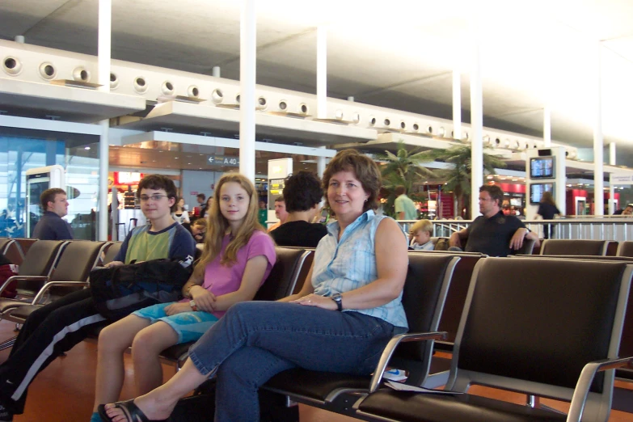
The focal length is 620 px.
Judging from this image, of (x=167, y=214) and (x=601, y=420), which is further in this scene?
(x=167, y=214)

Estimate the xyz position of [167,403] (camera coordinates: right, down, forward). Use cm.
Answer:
(-54, 70, 228)

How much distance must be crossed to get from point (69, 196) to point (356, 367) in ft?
41.3

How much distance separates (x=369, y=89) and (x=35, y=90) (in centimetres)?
1285

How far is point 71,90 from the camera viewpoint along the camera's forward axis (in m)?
11.8

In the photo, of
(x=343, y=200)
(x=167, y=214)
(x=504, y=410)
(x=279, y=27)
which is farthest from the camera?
(x=279, y=27)

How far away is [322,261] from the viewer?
2656 millimetres

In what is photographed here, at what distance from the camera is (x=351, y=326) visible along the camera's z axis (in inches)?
91.1

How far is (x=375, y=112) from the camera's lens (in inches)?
781

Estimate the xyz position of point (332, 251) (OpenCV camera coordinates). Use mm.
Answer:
(68, 172, 2629)

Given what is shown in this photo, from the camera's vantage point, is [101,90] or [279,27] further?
[279,27]

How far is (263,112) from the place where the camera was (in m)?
15.9

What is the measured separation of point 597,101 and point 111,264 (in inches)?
668

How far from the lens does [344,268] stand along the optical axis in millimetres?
2506

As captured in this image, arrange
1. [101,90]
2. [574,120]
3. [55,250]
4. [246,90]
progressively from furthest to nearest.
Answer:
1. [574,120]
2. [101,90]
3. [246,90]
4. [55,250]

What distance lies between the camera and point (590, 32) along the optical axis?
50.2ft

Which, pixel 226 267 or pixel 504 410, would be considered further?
pixel 226 267

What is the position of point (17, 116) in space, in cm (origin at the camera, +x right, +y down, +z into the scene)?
(-646, -205, 1348)

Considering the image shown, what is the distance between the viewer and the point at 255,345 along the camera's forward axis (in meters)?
2.26

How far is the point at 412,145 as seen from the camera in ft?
65.2

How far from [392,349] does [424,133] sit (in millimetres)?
19096

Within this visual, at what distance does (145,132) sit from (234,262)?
1298cm

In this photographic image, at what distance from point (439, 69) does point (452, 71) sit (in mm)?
615
